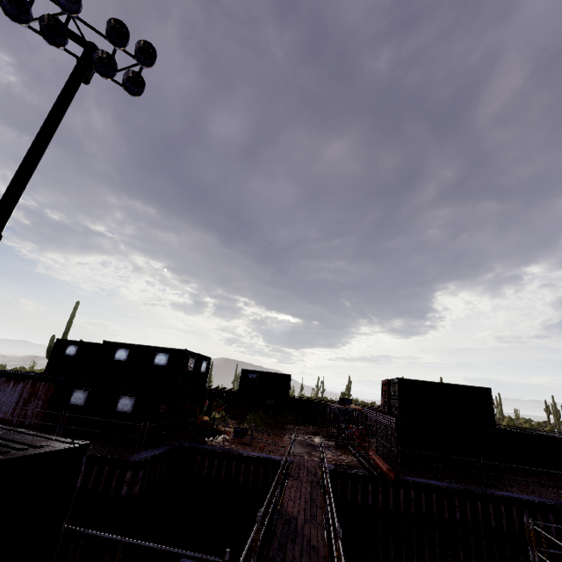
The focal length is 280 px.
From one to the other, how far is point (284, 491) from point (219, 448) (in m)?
6.50

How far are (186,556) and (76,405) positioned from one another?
9.54 metres

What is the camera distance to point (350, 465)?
15.2m

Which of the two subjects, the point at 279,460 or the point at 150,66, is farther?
the point at 279,460

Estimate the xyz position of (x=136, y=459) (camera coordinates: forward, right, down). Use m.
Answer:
(12.15, -6.25, 7.73)

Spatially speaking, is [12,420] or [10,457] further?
[12,420]

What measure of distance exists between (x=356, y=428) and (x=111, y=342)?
18738 mm

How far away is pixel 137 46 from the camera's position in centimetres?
718

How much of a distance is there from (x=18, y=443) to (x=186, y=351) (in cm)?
1536

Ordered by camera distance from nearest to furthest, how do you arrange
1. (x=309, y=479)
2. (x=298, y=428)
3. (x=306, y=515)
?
(x=306, y=515) → (x=309, y=479) → (x=298, y=428)

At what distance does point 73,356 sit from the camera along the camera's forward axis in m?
21.7

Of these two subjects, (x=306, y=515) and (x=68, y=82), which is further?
(x=306, y=515)

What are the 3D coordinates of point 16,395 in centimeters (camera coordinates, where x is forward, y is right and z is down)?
(1599, -1507, 652)

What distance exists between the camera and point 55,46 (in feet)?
20.9

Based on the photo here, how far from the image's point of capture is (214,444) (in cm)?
1659

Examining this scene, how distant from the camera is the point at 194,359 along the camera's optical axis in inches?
782

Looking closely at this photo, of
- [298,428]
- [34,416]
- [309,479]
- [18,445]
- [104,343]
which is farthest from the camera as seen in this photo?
[298,428]

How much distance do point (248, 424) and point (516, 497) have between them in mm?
19629

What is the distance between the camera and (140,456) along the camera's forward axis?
12.7 meters

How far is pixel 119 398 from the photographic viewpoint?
50.3 ft

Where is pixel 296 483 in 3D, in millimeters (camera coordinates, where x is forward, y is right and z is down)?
(11570, 633, 8334)

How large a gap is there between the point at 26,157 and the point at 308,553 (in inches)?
431

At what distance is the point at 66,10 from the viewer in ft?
21.1
